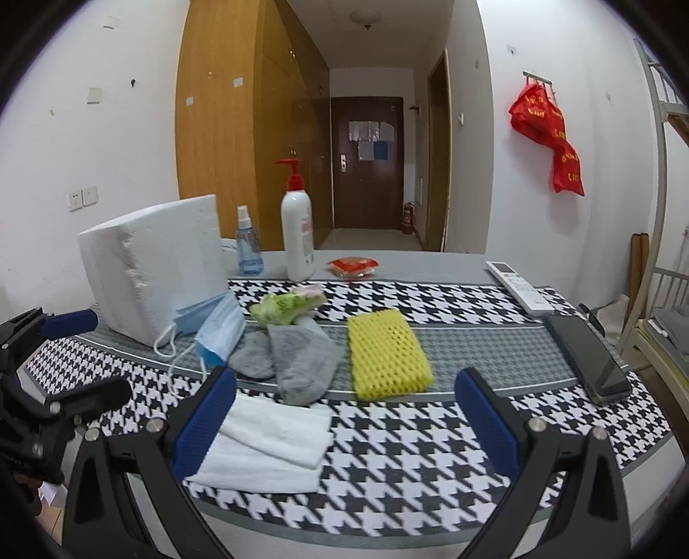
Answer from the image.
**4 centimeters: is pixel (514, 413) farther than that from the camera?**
yes

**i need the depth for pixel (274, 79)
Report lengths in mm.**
1303 millimeters

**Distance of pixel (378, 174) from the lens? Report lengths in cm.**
350.6 centimeters

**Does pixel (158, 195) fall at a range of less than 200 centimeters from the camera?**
yes

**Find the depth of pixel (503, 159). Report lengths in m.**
1.021 meters

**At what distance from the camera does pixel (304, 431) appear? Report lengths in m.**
0.172 meters

